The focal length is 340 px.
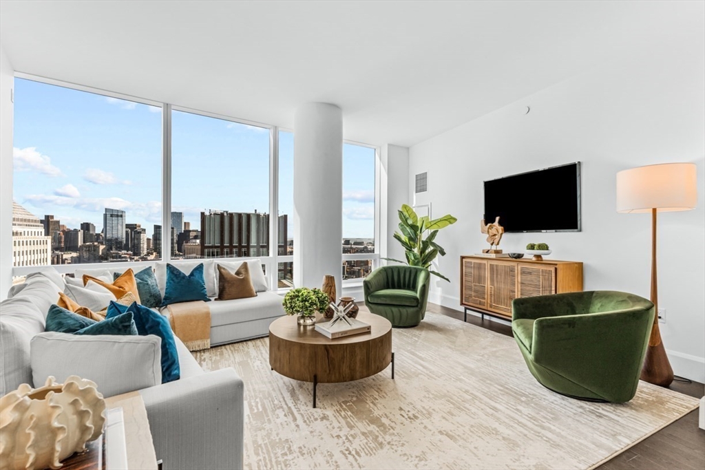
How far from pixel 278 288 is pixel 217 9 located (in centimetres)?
367

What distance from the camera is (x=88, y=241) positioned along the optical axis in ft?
13.3

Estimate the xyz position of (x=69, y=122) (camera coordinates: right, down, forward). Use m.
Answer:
(-3.31, -1.31, 3.95)

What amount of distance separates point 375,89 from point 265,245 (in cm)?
275

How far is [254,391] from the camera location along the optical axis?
2494 mm

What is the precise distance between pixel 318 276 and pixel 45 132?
11.7ft

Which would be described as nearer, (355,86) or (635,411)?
(635,411)

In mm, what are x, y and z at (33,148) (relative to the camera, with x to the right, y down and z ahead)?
(-3569, -962, 3770)

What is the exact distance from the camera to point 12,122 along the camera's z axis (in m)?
3.49

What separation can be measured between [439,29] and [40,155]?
175 inches

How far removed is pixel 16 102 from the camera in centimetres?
369

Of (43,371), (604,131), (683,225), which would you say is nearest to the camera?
(43,371)

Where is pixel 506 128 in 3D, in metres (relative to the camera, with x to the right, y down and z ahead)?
(2.02, -1.40, 4.43)

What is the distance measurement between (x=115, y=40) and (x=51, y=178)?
6.18 feet

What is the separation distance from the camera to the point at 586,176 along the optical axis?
3549mm

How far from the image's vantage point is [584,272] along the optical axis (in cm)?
357

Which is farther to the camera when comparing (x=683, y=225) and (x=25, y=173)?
(x=25, y=173)

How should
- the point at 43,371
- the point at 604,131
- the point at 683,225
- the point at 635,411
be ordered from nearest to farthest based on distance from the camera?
the point at 43,371, the point at 635,411, the point at 683,225, the point at 604,131

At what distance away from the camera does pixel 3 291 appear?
128 inches

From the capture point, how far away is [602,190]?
342 centimetres

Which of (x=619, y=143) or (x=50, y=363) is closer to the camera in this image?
(x=50, y=363)

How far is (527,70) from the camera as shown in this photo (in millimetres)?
3520

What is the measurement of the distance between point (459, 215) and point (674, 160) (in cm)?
259
